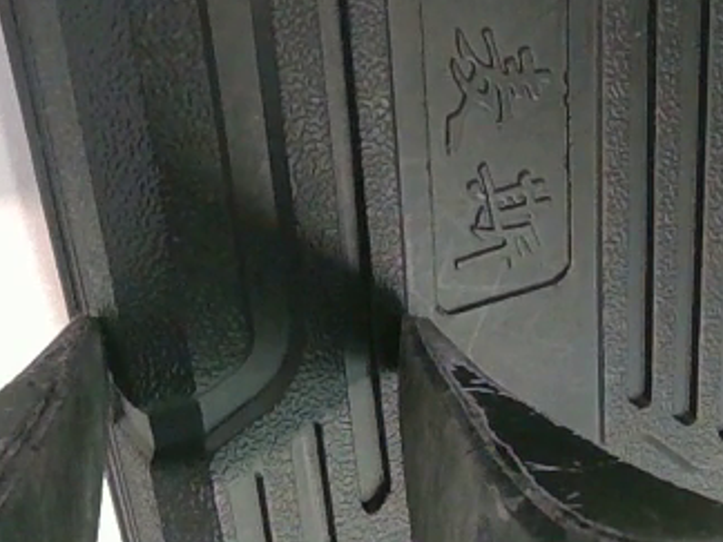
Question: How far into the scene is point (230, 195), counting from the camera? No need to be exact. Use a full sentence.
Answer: From where the picture was taken, point (230, 195) is about 124 millimetres away.

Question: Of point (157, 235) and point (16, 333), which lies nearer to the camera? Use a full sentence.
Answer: From the camera's viewpoint, the closer of point (157, 235) and point (16, 333) is point (157, 235).

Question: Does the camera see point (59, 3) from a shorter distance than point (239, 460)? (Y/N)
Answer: Y

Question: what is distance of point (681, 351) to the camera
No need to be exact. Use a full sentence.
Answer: The z-distance from the camera to point (681, 351) is 181 millimetres.

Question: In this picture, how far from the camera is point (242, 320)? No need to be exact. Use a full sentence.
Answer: Point (242, 320) is at a depth of 130 millimetres.

